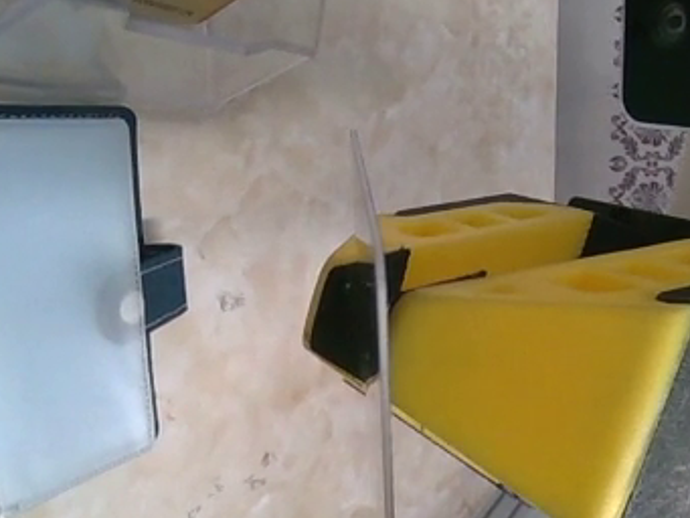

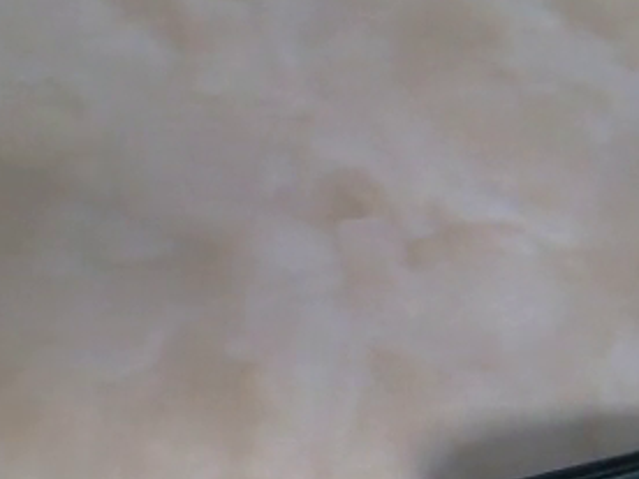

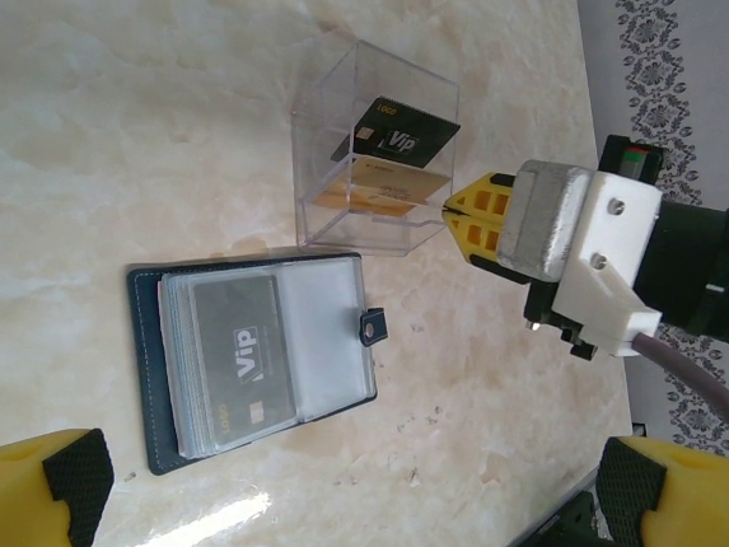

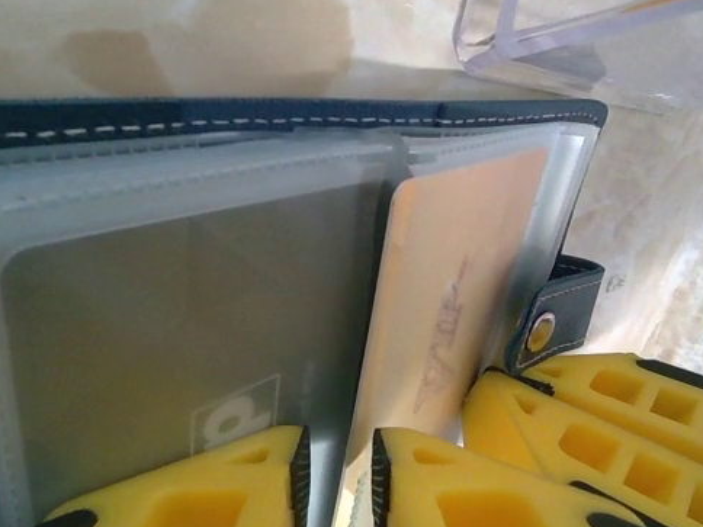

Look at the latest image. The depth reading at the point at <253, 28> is 0.071 metres.
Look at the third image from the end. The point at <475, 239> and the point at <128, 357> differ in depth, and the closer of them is the point at <128, 357>.
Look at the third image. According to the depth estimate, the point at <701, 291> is 0.214 metres from the camera.
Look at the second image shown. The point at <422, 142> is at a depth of 0.227 metres.
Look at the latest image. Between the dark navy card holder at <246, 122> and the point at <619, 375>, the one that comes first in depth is the dark navy card holder at <246, 122>.
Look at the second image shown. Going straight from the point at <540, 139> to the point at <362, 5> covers 0.057 metres.
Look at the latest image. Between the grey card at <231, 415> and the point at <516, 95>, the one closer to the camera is the grey card at <231, 415>.
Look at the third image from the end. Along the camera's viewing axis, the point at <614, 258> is 0.242 metres out.
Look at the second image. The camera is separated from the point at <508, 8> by 0.242 metres.
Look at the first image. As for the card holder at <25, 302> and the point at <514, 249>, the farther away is the card holder at <25, 302>.
